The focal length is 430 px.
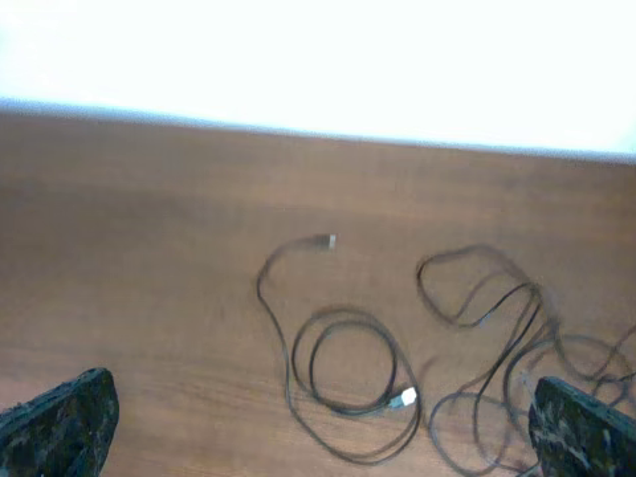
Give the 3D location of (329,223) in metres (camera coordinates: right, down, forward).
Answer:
(0.016, -0.021, 0.592)

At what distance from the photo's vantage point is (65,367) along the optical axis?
51.3 cm

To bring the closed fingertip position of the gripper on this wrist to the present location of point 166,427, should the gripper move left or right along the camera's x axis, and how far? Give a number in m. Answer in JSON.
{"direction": "left", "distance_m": 0.169}

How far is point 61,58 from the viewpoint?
629 mm

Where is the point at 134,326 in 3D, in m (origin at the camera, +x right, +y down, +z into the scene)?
(-0.226, 0.109, 0.533)

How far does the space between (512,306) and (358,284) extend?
0.624 feet

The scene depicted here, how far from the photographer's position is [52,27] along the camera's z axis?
0.58 meters

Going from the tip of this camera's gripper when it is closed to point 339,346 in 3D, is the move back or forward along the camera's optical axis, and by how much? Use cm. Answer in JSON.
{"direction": "forward", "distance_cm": 41.4}

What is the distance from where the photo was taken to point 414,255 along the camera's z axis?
0.56 metres

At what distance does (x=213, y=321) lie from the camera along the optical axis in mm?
532

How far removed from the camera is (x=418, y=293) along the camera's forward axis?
1.759 ft

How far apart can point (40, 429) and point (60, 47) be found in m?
0.69

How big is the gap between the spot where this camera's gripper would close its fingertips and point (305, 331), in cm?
43.2

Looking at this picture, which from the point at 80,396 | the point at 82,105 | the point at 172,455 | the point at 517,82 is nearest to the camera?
the point at 80,396

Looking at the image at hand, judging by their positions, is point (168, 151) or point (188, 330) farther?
point (168, 151)

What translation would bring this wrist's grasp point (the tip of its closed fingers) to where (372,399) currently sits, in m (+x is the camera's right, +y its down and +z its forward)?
(0.060, 0.145, 0.384)

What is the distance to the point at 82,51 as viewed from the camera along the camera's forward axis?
0.61 metres

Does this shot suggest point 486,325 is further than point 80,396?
Yes

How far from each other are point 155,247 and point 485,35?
49.4 centimetres

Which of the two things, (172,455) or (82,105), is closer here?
(172,455)

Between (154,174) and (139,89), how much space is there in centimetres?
13.5

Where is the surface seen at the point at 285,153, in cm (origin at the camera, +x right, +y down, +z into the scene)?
(-4.9, -13.0, 65.6)

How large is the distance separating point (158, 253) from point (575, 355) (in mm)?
534

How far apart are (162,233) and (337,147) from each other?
0.931 ft

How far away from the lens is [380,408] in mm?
472

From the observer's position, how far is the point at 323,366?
49.8 centimetres

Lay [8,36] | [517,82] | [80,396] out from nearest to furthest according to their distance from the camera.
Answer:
[80,396], [517,82], [8,36]
